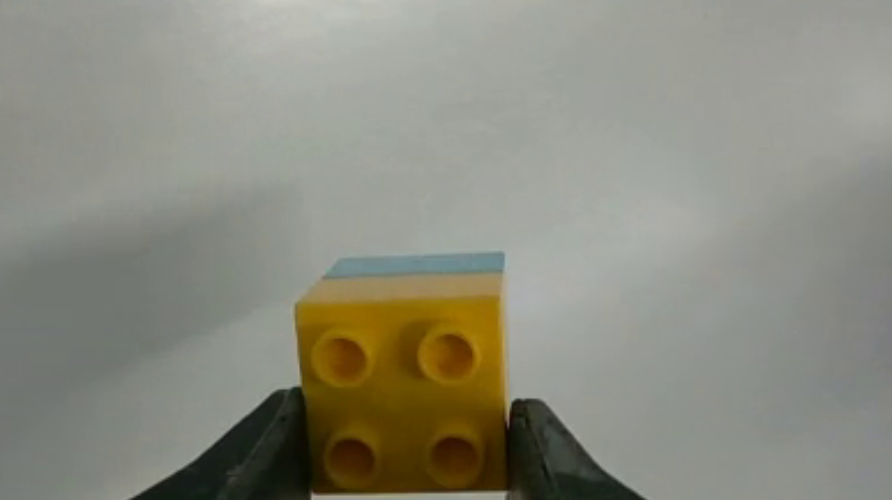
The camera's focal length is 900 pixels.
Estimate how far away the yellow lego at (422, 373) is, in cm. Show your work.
Physical size ≈ 3.1 cm
Opposite edges: (304, 376), (506, 371)
Size in the image = √((506 - 304)² + (376 - 371)²) = 202 px
Distance = focal length · physical size / size in the image = 900 · 3.1 / 202 = 13.8 cm
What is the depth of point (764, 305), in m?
0.320
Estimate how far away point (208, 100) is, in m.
0.231
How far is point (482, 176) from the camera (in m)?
0.265
